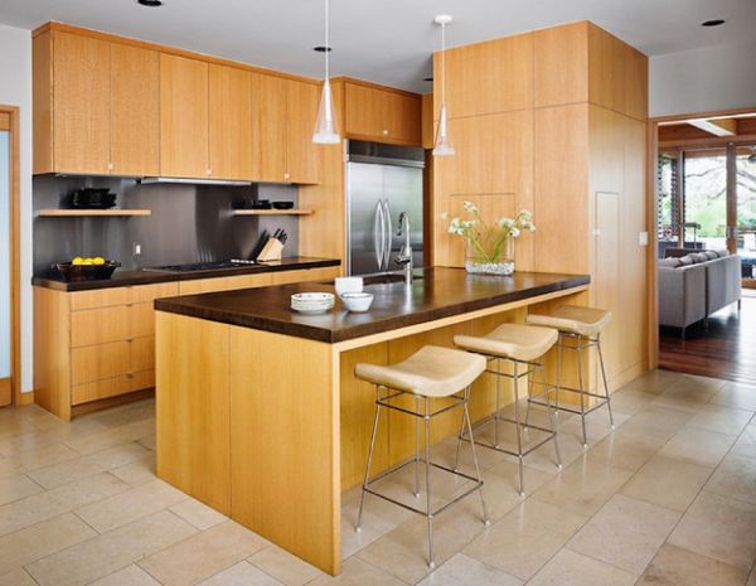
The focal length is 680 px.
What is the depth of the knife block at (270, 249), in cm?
602.0
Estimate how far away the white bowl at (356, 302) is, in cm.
276.0
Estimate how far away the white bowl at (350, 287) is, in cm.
301.6
